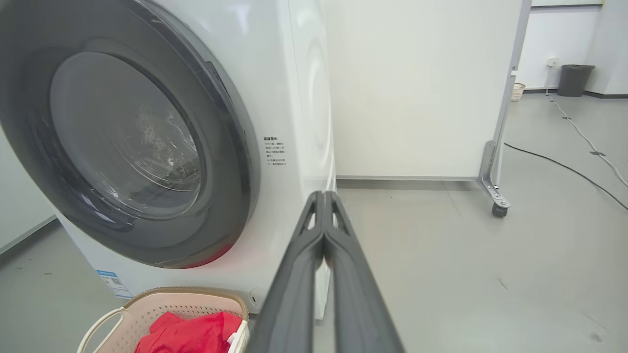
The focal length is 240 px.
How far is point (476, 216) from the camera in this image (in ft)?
2.821

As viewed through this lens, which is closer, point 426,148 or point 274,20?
point 274,20

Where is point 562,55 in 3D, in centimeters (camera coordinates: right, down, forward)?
(257.6, -141.0, 229.1)

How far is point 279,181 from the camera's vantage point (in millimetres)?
372

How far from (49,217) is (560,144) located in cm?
261.8

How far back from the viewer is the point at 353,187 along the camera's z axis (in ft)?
3.703

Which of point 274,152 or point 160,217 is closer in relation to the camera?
point 274,152

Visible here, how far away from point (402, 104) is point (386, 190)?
38.6 centimetres

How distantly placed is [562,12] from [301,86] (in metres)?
3.439

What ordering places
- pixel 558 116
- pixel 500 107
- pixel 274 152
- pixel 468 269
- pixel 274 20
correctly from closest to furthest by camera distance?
pixel 274 20 → pixel 274 152 → pixel 468 269 → pixel 500 107 → pixel 558 116

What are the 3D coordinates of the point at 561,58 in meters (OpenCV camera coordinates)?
(2.575, -1.383, 2.309)

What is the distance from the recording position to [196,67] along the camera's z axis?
10.44 inches

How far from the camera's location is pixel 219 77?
0.942 ft

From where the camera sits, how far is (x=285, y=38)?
27.9cm

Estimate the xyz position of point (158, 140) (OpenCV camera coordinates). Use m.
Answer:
(-0.260, -0.088, 0.406)

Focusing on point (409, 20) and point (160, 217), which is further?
point (409, 20)

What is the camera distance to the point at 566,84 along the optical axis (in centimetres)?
214.9

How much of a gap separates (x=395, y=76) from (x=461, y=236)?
57.3 centimetres

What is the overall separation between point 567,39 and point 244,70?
3.551 meters

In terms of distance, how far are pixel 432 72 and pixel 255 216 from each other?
733mm

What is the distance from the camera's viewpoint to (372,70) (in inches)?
31.24

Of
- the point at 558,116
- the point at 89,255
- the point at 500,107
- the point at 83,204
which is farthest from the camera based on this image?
the point at 558,116

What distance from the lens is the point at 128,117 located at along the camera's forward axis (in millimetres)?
395
